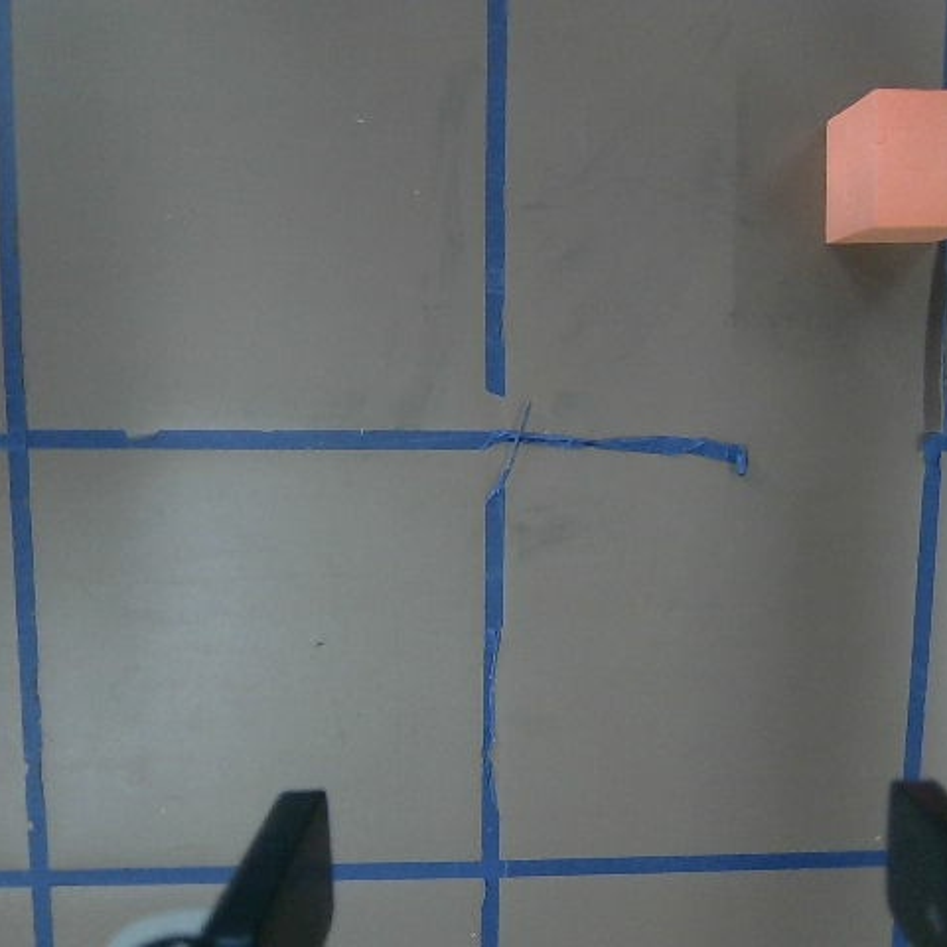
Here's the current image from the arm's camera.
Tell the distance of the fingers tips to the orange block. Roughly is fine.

14 inches

